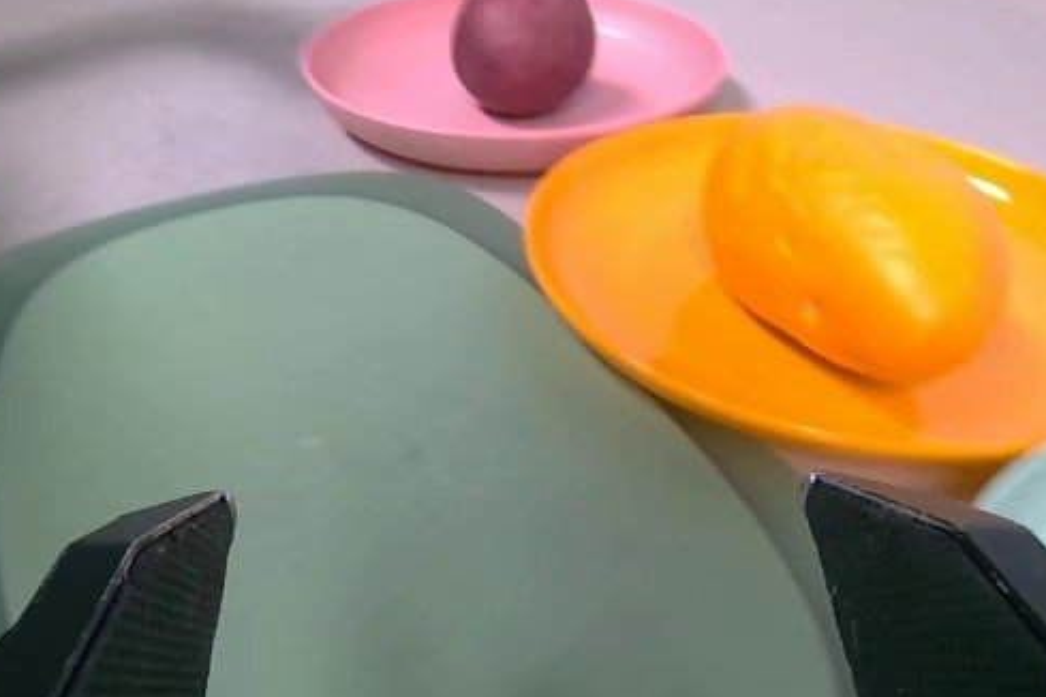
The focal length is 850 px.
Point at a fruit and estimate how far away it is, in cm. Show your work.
Pixel: (523, 26)
Edges: (452, 42), (595, 42)
Size in pixels = 595 - 452 = 143 px
Real size ≈ 6.1 cm
Depth = focal length · real size / size in pixels = 850 · 6.1 / 143 = 36.3 cm
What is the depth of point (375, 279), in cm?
28.7
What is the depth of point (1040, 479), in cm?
19.4
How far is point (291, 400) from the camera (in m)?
0.247
